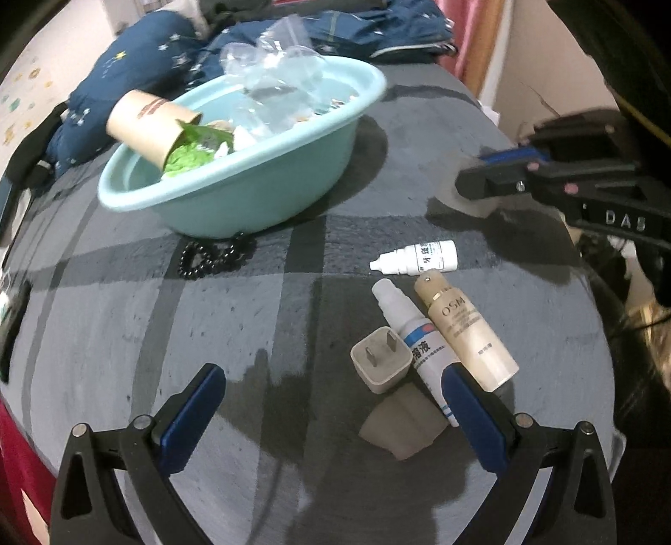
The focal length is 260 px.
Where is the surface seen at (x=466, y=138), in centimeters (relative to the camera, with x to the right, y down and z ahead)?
(14.9, -15.7, 24.4)

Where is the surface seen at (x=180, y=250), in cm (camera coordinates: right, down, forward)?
(-14.4, -2.3, 21.1)

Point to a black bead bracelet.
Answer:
[212,255]

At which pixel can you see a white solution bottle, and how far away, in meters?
[415,336], 0.136 meters

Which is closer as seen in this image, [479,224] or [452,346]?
[452,346]

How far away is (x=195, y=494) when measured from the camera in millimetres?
104

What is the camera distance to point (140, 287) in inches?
7.64

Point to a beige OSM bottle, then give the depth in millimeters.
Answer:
[468, 331], 126 millimeters

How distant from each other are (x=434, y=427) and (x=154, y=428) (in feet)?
0.409

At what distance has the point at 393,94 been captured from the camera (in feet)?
1.078

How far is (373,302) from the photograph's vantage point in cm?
16.9

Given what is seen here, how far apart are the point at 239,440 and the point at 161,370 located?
8.1cm

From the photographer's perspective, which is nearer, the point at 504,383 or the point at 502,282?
the point at 504,383

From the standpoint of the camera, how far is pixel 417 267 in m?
0.165

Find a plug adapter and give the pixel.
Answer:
[380,359]

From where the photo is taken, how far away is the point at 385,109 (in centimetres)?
30.4

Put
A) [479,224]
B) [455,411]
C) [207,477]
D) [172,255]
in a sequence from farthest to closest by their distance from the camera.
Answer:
1. [172,255]
2. [479,224]
3. [207,477]
4. [455,411]

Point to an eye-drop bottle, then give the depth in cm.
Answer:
(415, 258), 16.6 cm

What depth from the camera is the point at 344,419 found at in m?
0.132

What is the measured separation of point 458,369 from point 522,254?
12.7 centimetres

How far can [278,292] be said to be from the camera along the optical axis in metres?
0.179

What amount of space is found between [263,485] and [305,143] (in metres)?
0.192
